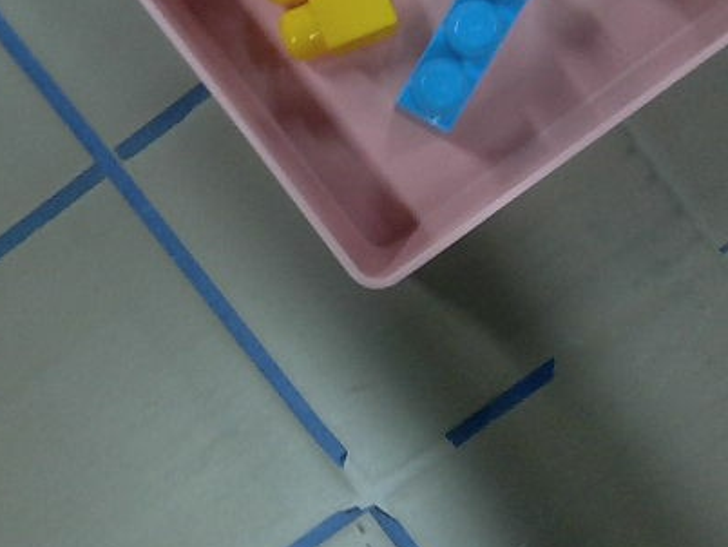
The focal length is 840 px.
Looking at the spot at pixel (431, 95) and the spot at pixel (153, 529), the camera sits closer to the spot at pixel (431, 95).
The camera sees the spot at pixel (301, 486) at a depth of nineteen inches.
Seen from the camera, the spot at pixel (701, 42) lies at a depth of fifteen inches.
